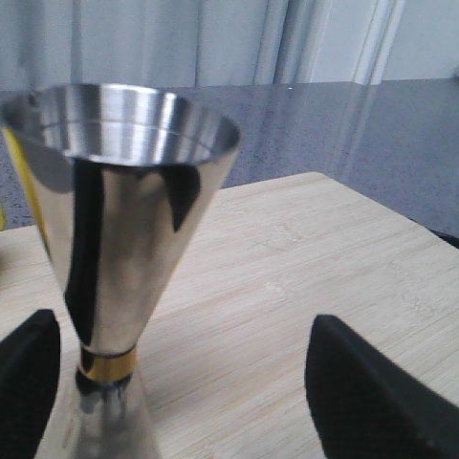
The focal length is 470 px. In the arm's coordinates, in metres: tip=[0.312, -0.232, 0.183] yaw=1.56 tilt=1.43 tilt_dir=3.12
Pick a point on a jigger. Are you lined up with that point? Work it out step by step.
Jigger: pixel (122, 164)
Going straight down, the gripper lands at: (186, 343)
Offset right in the picture ≈ -0.018 m
Offset up in the picture ≈ -0.019 m, after correcting for the viewing angle (in raw pixels, the point is above the landing spot)
Picture right, in the arm's axes = (cos(yaw), sin(yaw)) = (cos(1.56), sin(1.56)) = (0.011, 1.000)
Picture up, in the arm's axes = (-sin(yaw), cos(yaw)) = (-1.000, 0.011)
Move = offset right × picture right + offset up × picture up = -0.018 × (0.011, 1.000) + (-0.019) × (-1.000, 0.011) = (0.019, -0.018) m
Target = tip + move = (0.312, -0.232) + (0.019, -0.018) = (0.331, -0.250) m
Length of the move = √(0.019² + (-0.018)²) = 0.026 m
Lined up (within 0.02 m)? 0.026 ≥ 0.02, so no
